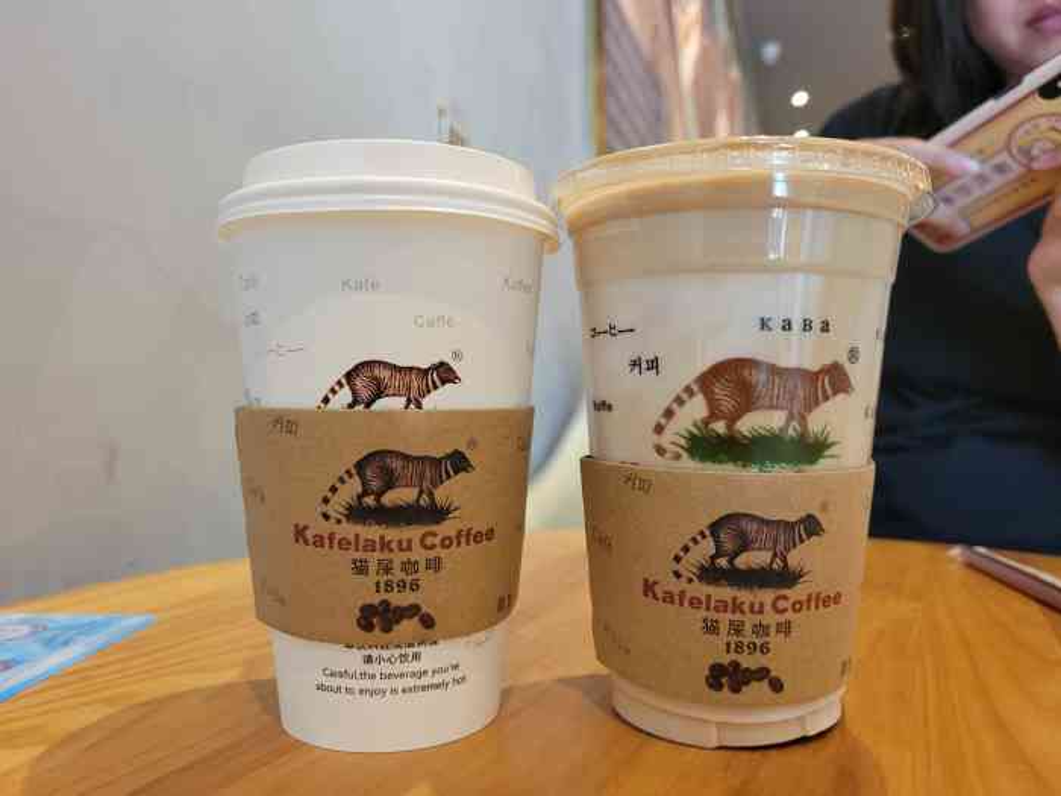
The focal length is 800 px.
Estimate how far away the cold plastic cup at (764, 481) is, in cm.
23.6
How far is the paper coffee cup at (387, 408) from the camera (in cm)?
22.9
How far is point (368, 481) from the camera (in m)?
0.182
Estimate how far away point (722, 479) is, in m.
0.185
